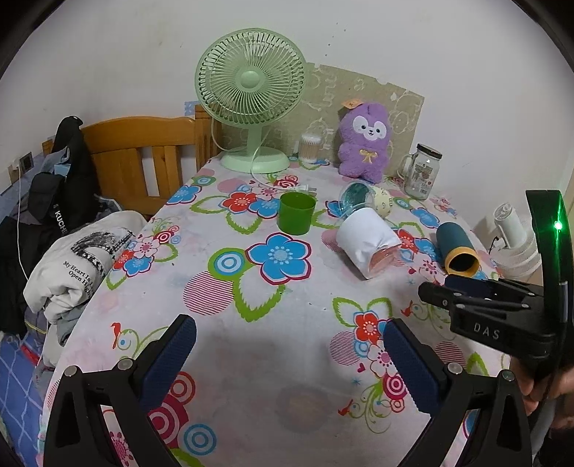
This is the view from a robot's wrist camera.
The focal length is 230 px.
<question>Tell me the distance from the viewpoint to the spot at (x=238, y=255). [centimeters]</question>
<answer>28.6 cm</answer>
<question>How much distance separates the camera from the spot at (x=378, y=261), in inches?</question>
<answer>10.4 in</answer>
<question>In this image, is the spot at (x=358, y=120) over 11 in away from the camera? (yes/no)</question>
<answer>Yes</answer>
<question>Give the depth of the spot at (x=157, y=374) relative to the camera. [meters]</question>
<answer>0.062 m</answer>
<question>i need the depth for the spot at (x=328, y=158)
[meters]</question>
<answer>0.645 m</answer>
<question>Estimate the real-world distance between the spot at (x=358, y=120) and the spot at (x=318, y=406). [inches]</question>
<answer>23.2 in</answer>
